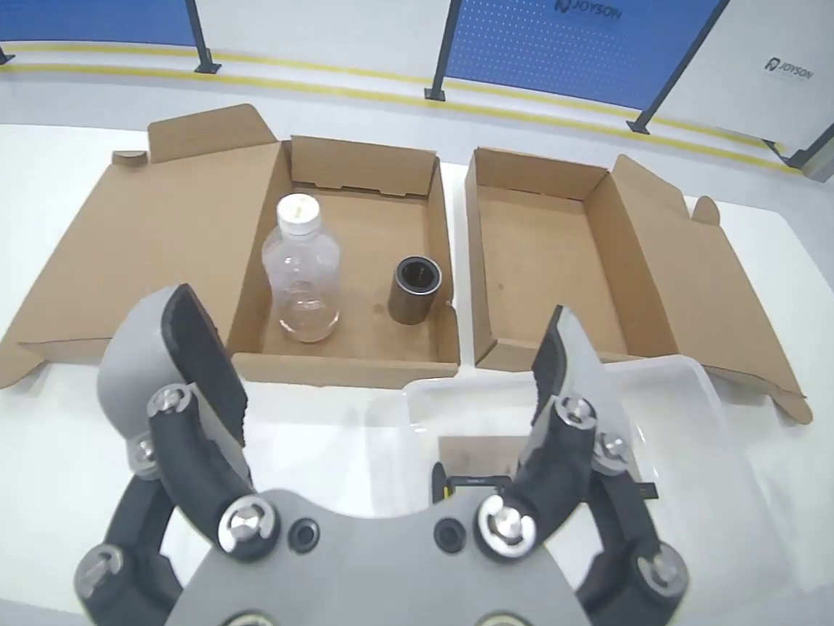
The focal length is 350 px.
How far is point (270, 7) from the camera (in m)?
1.886
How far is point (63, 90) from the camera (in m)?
1.931
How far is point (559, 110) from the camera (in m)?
2.201
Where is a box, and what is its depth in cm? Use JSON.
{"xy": [654, 280], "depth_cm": 40.5}
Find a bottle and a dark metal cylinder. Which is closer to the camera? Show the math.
Bottle: at (298, 253), depth ≈ 27.6 cm
Dark metal cylinder: at (417, 278), depth ≈ 38.4 cm
Compare the depths: 27.6 < 38.4
Closer: bottle
